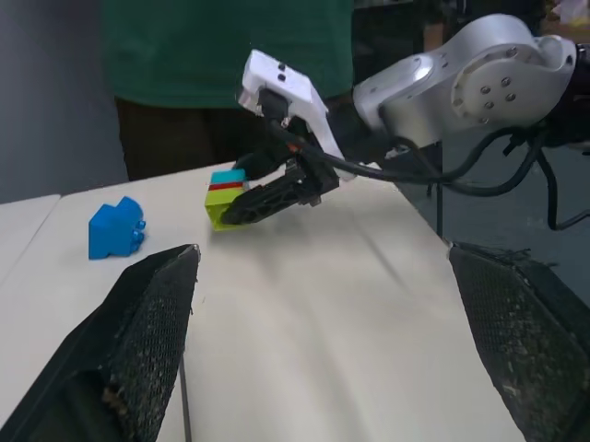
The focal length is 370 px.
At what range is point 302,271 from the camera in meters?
0.299

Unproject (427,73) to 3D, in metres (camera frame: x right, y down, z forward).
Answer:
(0.090, -0.101, 0.248)

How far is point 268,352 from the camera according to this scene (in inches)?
9.44

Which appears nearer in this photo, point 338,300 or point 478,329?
point 478,329

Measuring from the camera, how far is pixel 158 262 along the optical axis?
0.081 m

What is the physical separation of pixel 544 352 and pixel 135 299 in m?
0.075

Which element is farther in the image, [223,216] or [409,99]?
[223,216]

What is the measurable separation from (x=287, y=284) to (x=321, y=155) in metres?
0.107

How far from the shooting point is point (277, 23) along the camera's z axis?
1.567ft

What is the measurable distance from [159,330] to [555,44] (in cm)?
27.8

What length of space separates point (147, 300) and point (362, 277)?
233 mm

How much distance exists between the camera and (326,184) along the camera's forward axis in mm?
286

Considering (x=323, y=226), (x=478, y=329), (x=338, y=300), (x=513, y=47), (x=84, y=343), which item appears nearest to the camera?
(x=84, y=343)

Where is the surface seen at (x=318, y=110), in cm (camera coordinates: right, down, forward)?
(1.7, -7.8, 25.7)

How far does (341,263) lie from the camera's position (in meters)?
0.301

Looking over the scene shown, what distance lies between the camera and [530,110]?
24.5 cm

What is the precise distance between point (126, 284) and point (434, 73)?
0.796 ft

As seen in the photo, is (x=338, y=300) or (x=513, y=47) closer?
(x=513, y=47)

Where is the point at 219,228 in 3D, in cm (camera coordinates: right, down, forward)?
(-6.7, 0.7, 33.0)

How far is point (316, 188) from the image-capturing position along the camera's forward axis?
0.289m

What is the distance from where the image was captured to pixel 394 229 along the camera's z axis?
12.97 inches

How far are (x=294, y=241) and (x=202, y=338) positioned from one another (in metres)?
0.118

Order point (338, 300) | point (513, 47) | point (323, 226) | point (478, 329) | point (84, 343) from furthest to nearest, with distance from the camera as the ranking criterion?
point (323, 226) > point (338, 300) > point (513, 47) > point (478, 329) > point (84, 343)
